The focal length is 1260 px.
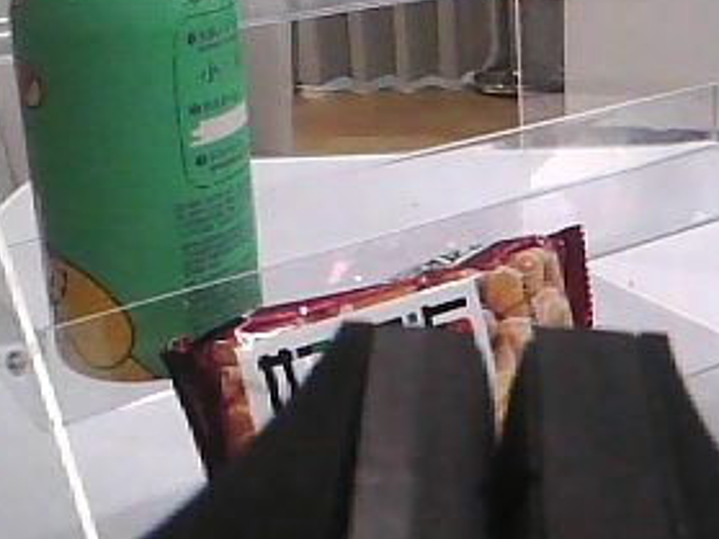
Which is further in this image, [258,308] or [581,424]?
[258,308]

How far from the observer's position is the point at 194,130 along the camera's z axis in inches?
14.89

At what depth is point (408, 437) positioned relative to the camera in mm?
99

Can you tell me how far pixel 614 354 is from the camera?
0.361ft

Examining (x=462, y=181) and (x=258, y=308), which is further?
(x=462, y=181)

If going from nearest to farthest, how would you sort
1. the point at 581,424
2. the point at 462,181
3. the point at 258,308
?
1. the point at 581,424
2. the point at 258,308
3. the point at 462,181

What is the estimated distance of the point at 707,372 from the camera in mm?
588

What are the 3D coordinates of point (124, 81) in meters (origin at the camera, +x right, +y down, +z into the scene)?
(-0.066, -0.054, 0.366)

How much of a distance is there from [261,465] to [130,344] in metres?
0.306

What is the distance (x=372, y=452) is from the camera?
0.097 metres

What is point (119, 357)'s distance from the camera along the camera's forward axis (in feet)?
1.303

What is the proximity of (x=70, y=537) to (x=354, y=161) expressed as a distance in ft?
1.549

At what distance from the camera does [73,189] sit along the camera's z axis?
382mm

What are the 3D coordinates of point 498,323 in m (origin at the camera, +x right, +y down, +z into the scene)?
(0.044, 0.017, 0.399)

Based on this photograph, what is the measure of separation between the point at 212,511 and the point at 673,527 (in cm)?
3.1

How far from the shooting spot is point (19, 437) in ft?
1.955

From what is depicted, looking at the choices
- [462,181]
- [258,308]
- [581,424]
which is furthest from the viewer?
[462,181]

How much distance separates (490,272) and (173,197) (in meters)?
0.100

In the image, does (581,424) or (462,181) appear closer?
(581,424)

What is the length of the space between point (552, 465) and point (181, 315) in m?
0.306

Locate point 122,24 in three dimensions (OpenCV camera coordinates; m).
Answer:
(-0.066, -0.069, 0.361)

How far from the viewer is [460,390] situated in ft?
0.355
